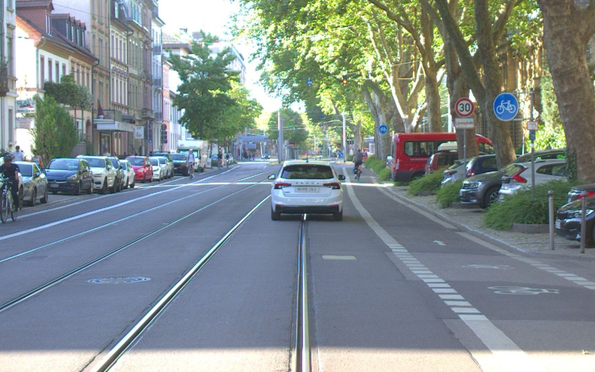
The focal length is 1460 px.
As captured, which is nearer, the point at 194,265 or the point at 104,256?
the point at 194,265

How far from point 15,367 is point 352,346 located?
2.70m

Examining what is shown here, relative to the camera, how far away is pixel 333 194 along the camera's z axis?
33686 millimetres

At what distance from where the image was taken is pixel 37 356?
1128cm

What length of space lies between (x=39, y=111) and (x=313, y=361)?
67426 millimetres

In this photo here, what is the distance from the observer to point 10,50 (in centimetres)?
7331

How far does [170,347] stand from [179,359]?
0.59 meters

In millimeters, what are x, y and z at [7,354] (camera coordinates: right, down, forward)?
(-2279, 1314, 11457)

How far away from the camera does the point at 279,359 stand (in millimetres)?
10967

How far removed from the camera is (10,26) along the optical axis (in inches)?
2886

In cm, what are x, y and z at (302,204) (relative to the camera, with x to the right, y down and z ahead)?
(12, 43, 3361)

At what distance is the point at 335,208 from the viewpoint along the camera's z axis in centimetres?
3371

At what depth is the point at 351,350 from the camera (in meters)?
11.4

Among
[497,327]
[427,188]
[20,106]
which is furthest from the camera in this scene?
[20,106]

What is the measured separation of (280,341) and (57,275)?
7.68 metres

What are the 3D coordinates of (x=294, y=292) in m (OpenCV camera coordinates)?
(-0.03, 1.18, 16.29)

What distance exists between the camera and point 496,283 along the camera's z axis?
1774 cm

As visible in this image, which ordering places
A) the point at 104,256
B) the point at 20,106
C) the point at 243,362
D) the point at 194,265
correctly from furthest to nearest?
the point at 20,106
the point at 104,256
the point at 194,265
the point at 243,362

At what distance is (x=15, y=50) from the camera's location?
74213 millimetres

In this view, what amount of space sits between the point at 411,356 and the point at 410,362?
346mm

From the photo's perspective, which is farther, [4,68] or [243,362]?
[4,68]

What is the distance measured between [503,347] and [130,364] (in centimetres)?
305

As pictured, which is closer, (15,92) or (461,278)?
(461,278)
